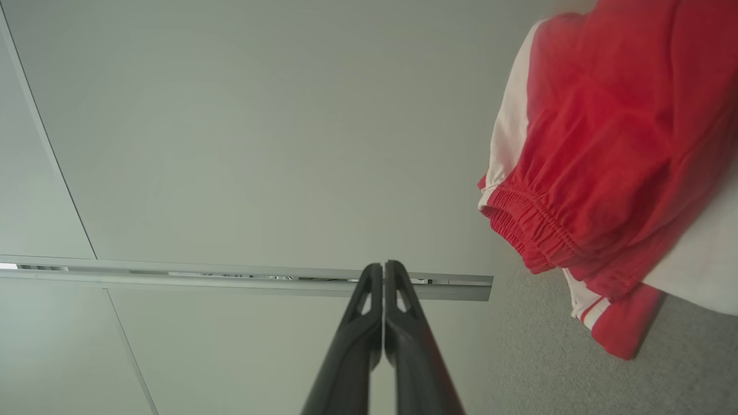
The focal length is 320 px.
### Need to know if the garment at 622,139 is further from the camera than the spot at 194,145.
no

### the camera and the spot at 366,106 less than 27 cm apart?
no

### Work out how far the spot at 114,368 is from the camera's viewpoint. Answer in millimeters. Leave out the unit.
917

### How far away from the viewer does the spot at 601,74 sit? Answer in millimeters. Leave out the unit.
172

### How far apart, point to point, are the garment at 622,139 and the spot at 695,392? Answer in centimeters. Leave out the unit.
12

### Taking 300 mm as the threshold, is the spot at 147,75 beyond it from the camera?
yes

